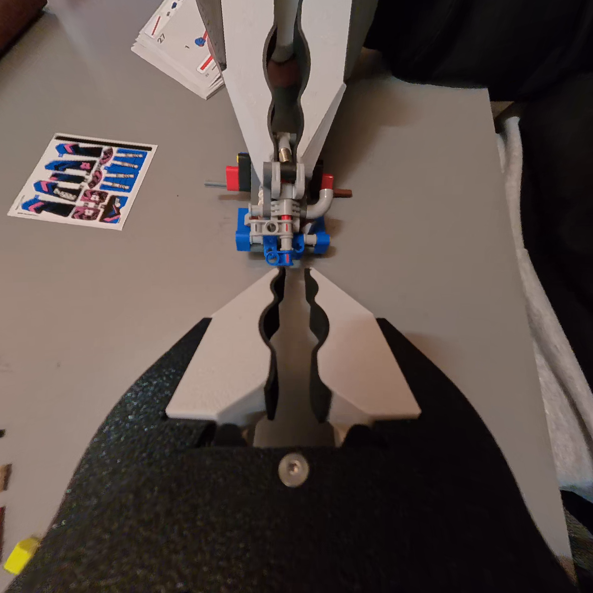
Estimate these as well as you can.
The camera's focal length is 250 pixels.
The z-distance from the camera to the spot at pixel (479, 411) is 14.1 centimetres.
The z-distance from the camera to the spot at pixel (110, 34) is 24.6 centimetres.
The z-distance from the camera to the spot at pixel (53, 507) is 12.5 centimetres.
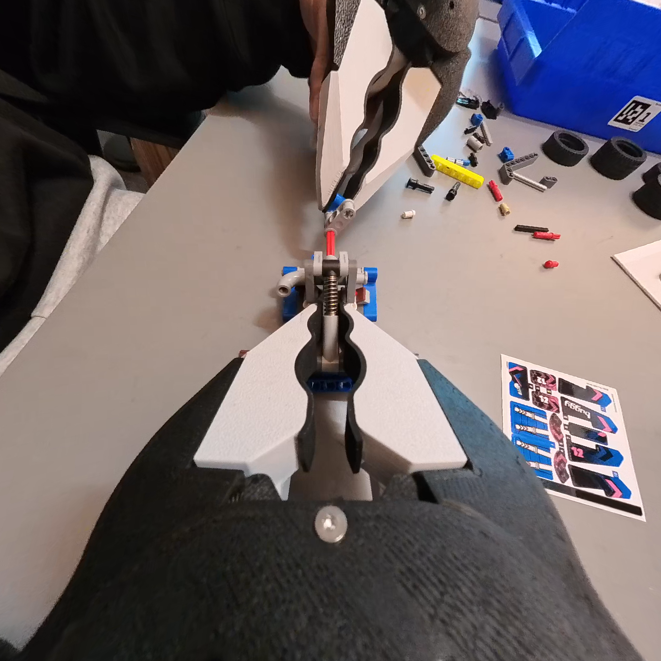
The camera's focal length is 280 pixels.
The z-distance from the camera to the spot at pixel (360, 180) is 15.9 centimetres.
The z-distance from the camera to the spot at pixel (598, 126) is 33.9 centimetres.
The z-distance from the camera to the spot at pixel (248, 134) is 24.8 centimetres.
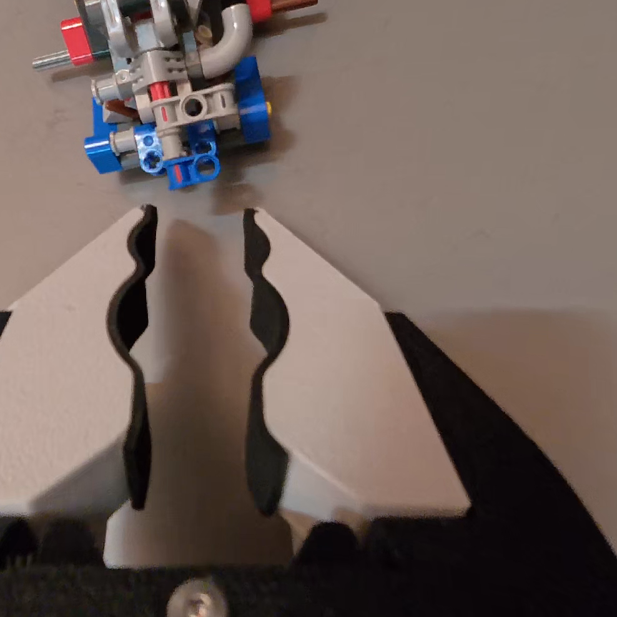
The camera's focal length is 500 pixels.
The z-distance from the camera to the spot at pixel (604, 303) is 15.8 centimetres.
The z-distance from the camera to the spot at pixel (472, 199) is 16.4 centimetres.
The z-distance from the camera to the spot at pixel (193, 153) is 13.8 centimetres.
